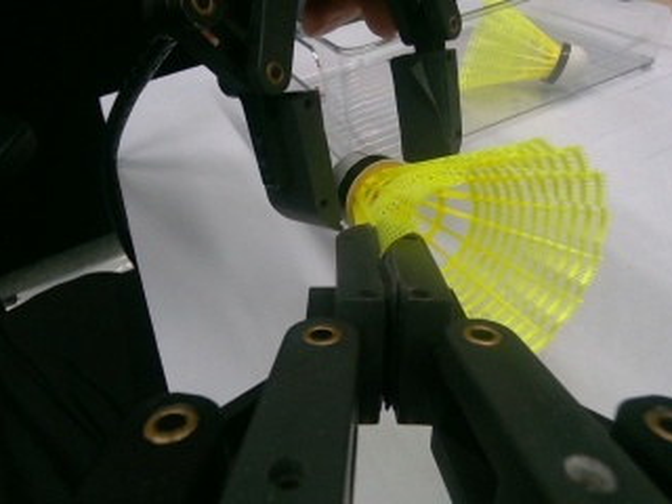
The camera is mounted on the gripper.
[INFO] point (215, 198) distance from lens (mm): 281
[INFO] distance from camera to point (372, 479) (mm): 153
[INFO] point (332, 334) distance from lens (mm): 73
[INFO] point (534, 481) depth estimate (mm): 47
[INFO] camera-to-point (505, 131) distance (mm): 291
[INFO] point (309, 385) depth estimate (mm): 62
